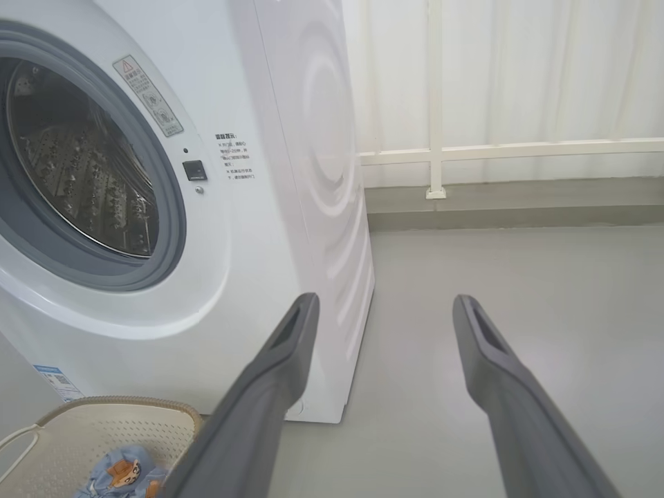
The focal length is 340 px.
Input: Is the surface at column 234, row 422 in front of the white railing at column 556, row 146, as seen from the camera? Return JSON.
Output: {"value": true}
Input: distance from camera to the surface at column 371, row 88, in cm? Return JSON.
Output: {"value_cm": 118.5}
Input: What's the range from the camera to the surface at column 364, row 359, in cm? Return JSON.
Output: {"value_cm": 70.1}
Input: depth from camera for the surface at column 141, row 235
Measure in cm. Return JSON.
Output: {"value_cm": 75.2}
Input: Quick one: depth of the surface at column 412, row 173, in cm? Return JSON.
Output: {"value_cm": 130.0}
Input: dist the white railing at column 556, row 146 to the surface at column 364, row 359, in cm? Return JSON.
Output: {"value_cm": 94.5}
